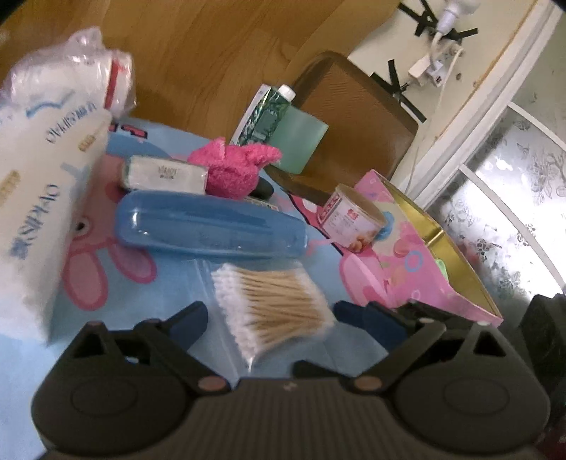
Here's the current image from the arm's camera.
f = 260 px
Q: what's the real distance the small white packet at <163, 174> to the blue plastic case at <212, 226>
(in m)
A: 0.043 m.
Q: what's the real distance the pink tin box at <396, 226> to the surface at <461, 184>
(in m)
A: 0.445 m.
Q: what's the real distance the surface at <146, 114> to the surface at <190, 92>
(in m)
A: 0.078 m.
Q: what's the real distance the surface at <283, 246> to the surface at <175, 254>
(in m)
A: 0.076 m.
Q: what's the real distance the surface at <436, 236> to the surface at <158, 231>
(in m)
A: 0.638 m.
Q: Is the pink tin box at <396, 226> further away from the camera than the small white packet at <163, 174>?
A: Yes.
